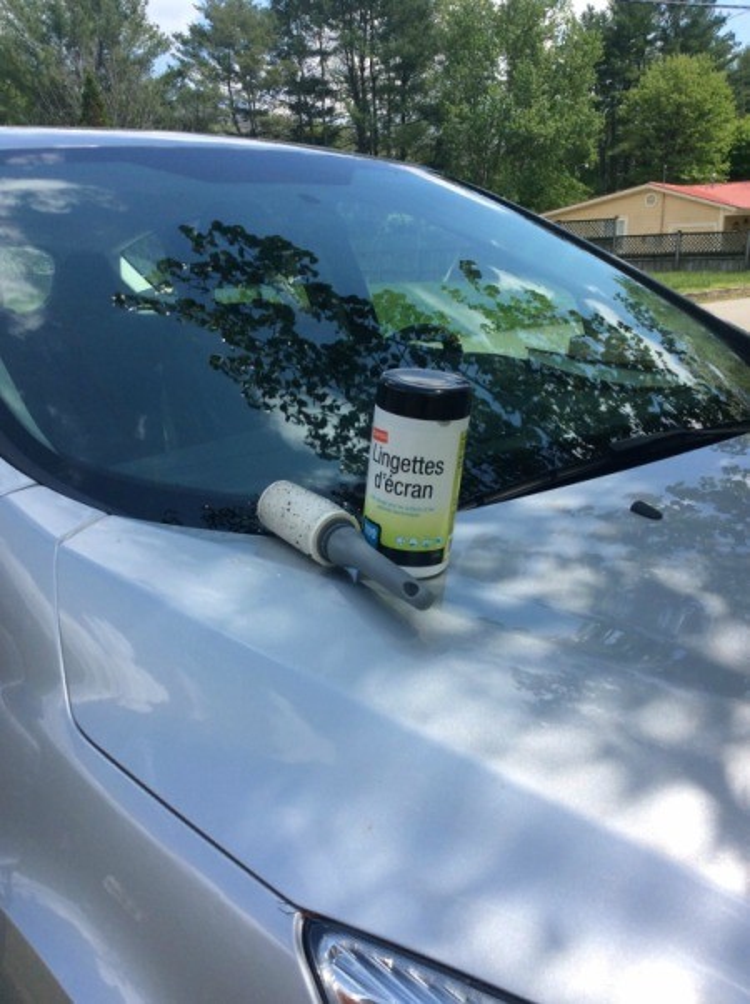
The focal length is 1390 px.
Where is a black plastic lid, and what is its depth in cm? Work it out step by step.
Pixel: (424, 394)
Endpoints: (379, 391), (470, 399)
Apparent span = sqrt((470 - 379)^2 + (399 - 391)^2) = 91 px
Actual span: about 8.3 cm
Depth = focal length * actual span / apparent span = 1390 * 8.3 / 91 = 126.8 cm
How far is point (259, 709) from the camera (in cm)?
112.2
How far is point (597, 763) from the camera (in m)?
1.079
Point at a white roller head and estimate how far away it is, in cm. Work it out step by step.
Pixel: (300, 517)
Endpoints: (260, 496), (357, 527)
Apparent span = sqrt((357 - 260)^2 + (527 - 496)^2) = 102 px
Actual span: about 9.5 cm
Depth = focal length * actual span / apparent span = 1390 * 9.5 / 102 = 129.5 cm
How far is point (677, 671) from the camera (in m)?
1.184
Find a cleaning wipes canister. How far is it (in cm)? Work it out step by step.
Pixel: (415, 466)
Endpoints: (412, 574), (424, 371)
Apparent span = sqrt((424 - 412)^2 + (574 - 371)^2) = 203 px
Actual span: about 18.5 cm
Depth = focal length * actual span / apparent span = 1390 * 18.5 / 203 = 126.7 cm
